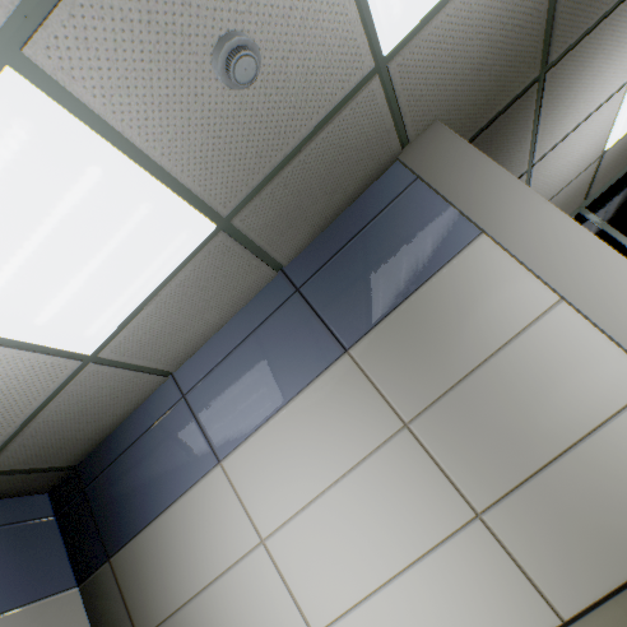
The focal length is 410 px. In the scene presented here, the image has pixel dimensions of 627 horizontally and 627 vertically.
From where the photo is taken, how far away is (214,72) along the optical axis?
1489mm

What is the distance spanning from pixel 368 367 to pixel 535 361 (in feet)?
2.58

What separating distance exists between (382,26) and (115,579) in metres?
3.25

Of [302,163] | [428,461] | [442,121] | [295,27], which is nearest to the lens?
[295,27]

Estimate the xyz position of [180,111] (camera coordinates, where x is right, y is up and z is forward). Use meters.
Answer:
(-0.48, 0.72, 1.52)

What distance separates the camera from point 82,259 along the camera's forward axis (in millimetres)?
1699

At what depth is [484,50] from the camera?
220 centimetres

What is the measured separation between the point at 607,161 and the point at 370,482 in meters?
4.56

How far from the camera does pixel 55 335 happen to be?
189cm

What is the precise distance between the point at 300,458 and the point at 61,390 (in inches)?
52.8

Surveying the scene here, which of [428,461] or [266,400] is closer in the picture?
[428,461]

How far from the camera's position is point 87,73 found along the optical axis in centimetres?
128

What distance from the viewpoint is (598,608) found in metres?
1.48

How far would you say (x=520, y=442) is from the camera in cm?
178

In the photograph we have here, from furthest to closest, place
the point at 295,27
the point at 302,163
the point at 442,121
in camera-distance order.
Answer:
the point at 442,121 > the point at 302,163 > the point at 295,27

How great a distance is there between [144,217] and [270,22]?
2.82 feet

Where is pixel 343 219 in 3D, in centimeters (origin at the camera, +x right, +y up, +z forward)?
(18, 55, 246)

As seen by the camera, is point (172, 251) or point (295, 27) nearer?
point (295, 27)

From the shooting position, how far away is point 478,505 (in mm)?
1773

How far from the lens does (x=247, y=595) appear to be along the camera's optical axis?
206cm

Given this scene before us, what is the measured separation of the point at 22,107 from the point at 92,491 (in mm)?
2376

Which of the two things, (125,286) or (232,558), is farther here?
(232,558)

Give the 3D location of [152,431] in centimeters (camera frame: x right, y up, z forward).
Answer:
(-105, -77, 260)
